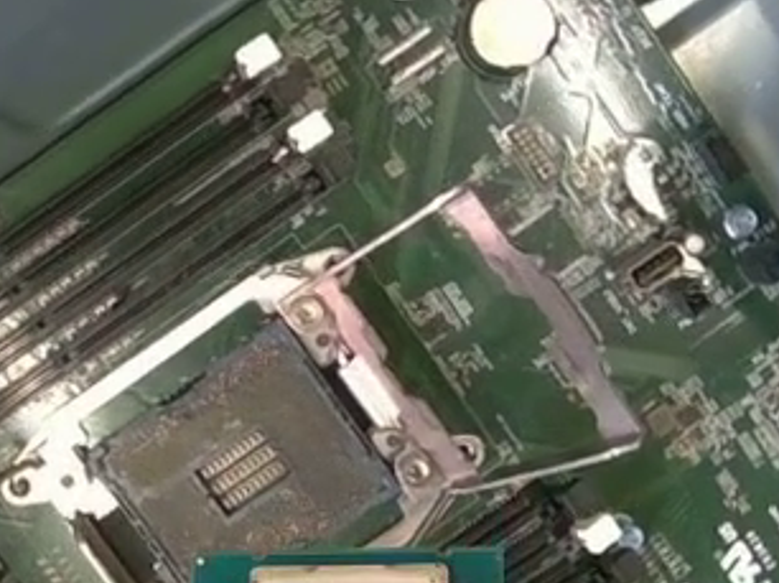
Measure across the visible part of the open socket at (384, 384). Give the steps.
Actual span ≈ 13.3 cm
Opposite edges: (70, 514), (574, 307)
Apparent span = sqrt((574 - 70)^2 + (514 - 307)^2) = 545 px
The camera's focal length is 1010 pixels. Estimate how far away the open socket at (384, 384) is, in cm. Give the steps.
Distance from the camera = focal length * actual span / apparent span = 1010 * 13.3 / 545 = 24.6 cm
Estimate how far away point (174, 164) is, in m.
0.243
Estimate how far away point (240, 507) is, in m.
0.248
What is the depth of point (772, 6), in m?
0.260
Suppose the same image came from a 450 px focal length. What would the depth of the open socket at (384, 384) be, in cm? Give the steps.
Distance from the camera = focal length * actual span / apparent span = 450 * 13.3 / 545 = 11.0 cm
